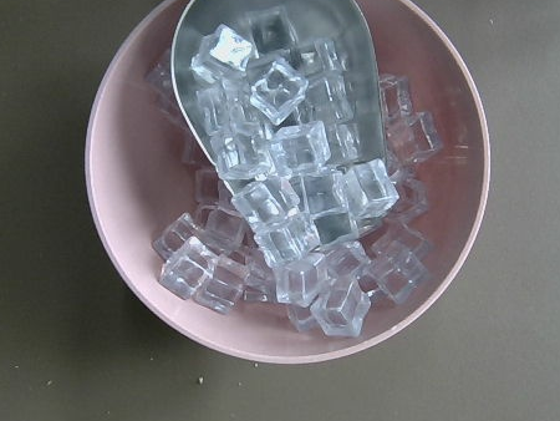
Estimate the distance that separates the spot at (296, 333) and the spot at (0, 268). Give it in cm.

Roughly 20.5 centimeters in a straight line.

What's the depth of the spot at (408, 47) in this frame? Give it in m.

I'd say 0.310 meters.

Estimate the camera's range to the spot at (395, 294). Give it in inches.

11.7 inches from the camera.

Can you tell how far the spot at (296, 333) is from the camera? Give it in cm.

Looks like 30.9 centimeters.

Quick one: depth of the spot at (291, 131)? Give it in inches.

11.3 inches from the camera.

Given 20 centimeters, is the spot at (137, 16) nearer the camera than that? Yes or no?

No.

